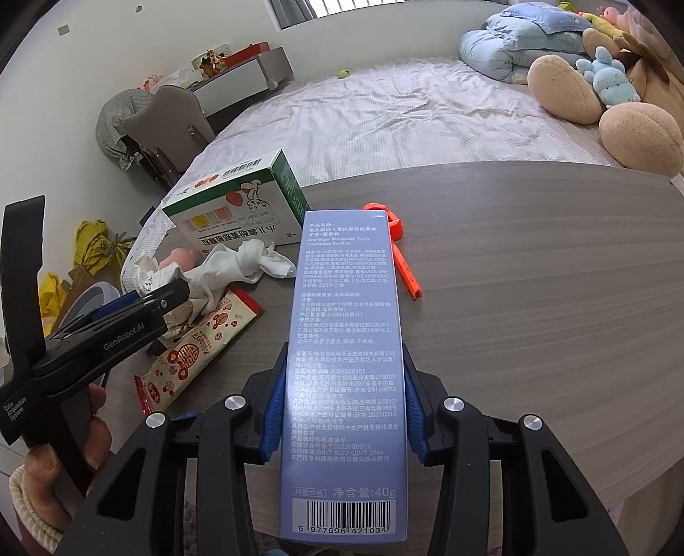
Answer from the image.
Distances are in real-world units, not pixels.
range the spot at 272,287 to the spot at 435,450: 17.8cm.
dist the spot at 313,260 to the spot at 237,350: 11.0cm.
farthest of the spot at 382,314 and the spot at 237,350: The spot at 237,350.
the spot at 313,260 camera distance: 12.2cm.
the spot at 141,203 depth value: 134.4cm.
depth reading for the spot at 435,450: 6.0cm.
